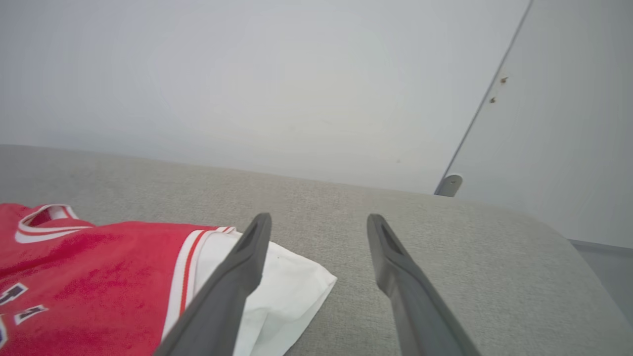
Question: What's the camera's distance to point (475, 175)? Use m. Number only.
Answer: 0.542

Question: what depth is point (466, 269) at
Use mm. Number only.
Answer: 267

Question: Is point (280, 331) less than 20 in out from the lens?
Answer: yes

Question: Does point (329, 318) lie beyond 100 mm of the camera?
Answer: yes

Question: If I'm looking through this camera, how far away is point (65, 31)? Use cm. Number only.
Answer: 39.7

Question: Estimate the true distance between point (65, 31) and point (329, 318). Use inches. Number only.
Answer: 24.2

